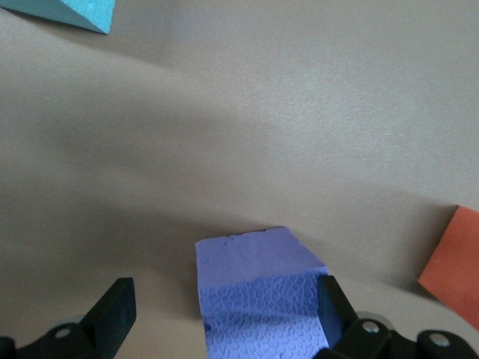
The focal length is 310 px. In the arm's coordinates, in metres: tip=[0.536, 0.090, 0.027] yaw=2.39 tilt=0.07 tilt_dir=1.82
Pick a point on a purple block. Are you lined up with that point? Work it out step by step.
Purple block: pixel (256, 276)
Where the gripper would land: (226, 282)
Error right in the image ~ 0.014 m
Error up in the image ~ 0.014 m
Image right, in the arm's axes = (cos(yaw), sin(yaw)) = (cos(2.39), sin(2.39)) = (-0.731, 0.683)
Image up, in the arm's axes = (-sin(yaw), cos(yaw)) = (-0.683, -0.731)
Move = error right * image right + error up * image up = 0.014 * (-0.731, 0.683) + 0.014 * (-0.683, -0.731) = (-0.020, -0.001) m
New position = tip + move = (0.536, 0.090) + (-0.020, -0.001) = (0.516, 0.089) m
Length of the move = sqrt((-0.020)**2 + (-0.001)**2) = 0.02002 m
Lined up (within 0.02 m)? 0.02002 >= 0.02, so no
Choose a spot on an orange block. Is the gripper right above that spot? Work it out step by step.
Orange block: pixel (462, 274)
Where the gripper would land: (226, 282)
Error right in the image ~ 0.141 m
Error up in the image ~ -0.008 m, after correcting for the viewing angle (in raw pixels, the point is above the landing spot)
Image right, in the arm's axes = (cos(yaw), sin(yaw)) = (cos(2.39), sin(2.39)) = (-0.731, 0.683)
Image up, in the arm's axes = (-sin(yaw), cos(yaw)) = (-0.683, -0.731)
Move = error right * image right + error up * image up = 0.141 * (-0.731, 0.683) + (-0.008) * (-0.683, -0.731) = (-0.098, 0.102) m
New position = tip + move = (0.536, 0.090) + (-0.098, 0.102) = (0.438, 0.192) m
Length of the move = sqrt((-0.098)**2 + 0.102**2) = 0.141 m
Lined up (within 0.02 m)? 0.141 >= 0.02, so no
